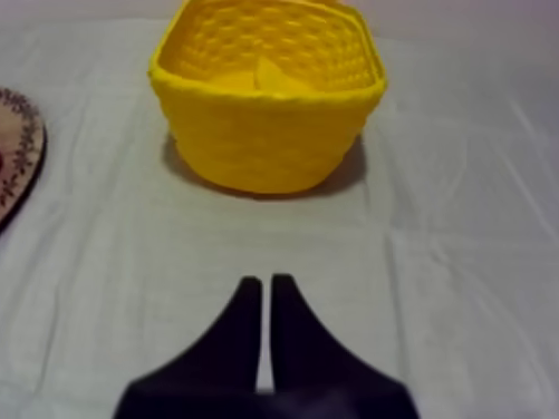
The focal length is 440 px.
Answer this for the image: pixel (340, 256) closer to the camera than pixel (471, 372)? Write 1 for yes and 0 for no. 0
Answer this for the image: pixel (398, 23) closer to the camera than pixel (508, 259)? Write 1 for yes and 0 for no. 0
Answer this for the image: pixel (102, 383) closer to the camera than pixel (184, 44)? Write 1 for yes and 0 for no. 1
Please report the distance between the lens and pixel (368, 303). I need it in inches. 12.0
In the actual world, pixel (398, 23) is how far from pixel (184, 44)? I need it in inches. 14.3
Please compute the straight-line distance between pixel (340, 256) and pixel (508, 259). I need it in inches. 6.2
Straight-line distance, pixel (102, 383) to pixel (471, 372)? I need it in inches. 9.8
